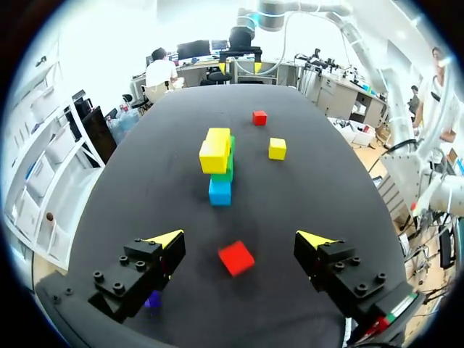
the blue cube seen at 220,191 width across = 0.031 m.
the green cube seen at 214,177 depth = 0.218 m.
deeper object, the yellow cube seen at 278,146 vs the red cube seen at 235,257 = The yellow cube.
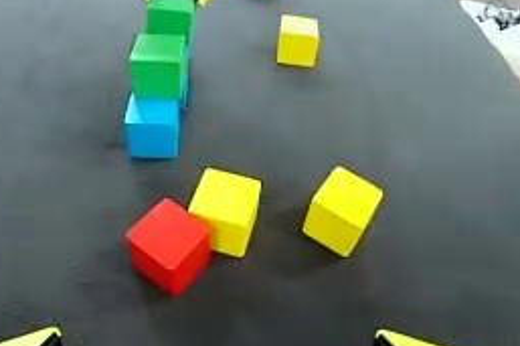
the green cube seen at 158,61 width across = 0.032 m.
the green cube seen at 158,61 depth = 0.239 m.
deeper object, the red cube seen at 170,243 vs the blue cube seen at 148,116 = The blue cube.
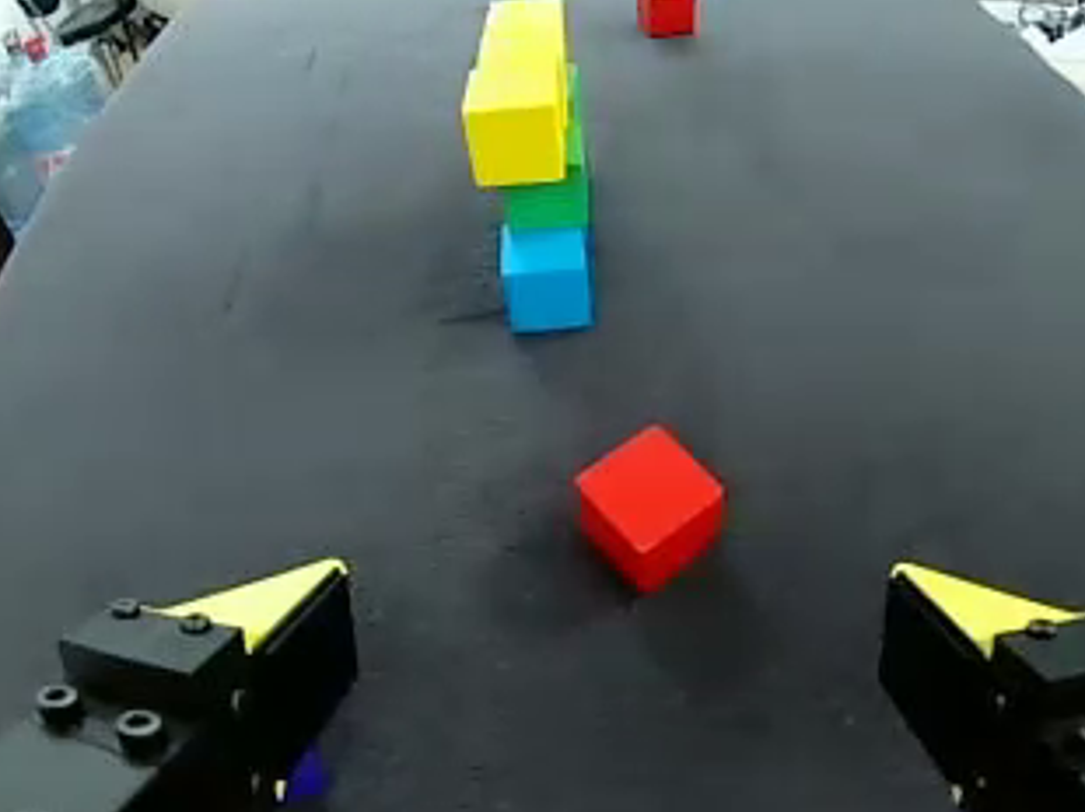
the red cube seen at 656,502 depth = 0.194 m.
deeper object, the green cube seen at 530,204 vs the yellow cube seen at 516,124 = The green cube.
